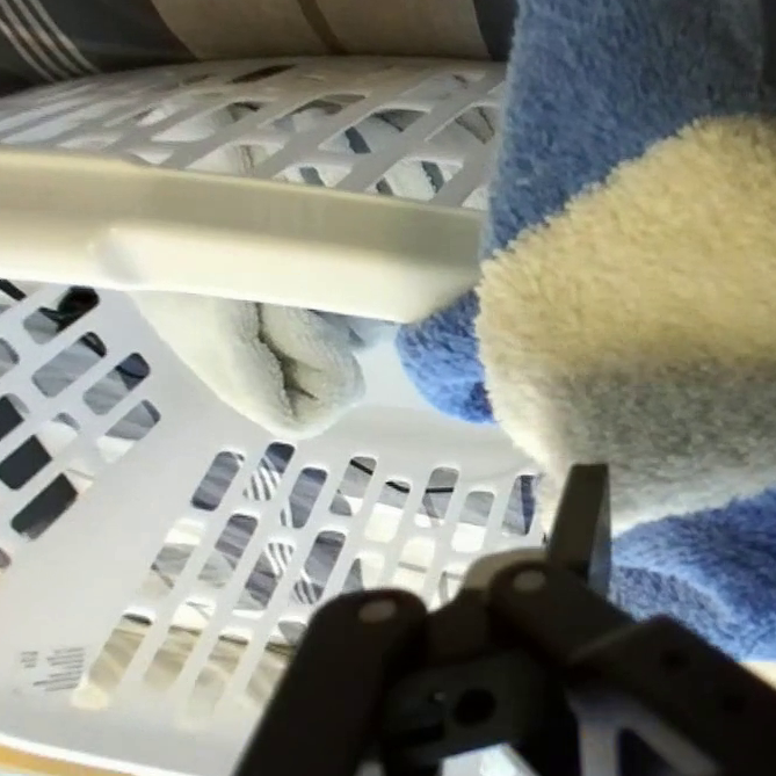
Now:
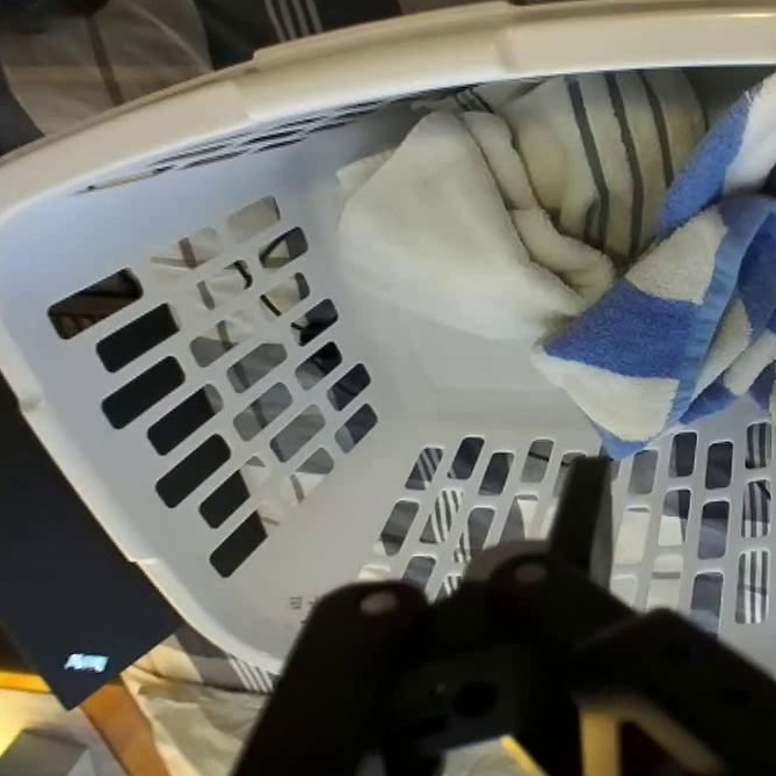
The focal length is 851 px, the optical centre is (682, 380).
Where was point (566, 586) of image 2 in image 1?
on the gripper
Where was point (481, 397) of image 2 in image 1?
hidden
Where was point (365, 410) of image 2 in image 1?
[146, 402]
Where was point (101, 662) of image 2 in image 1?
out of view
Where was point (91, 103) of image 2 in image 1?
out of view
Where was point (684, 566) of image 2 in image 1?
hidden
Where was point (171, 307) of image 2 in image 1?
out of view
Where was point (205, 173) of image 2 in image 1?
out of view
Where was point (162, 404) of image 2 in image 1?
out of view
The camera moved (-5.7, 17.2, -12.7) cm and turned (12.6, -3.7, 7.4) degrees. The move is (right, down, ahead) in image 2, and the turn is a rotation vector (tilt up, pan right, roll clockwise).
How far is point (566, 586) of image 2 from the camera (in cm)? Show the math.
In image 1: it moves with the camera, so can't triangulate
Estimated depth ~ 11.4 cm
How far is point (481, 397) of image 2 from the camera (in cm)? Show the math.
In image 1: hidden, so can't triangulate
Estimated depth ~ 75.1 cm
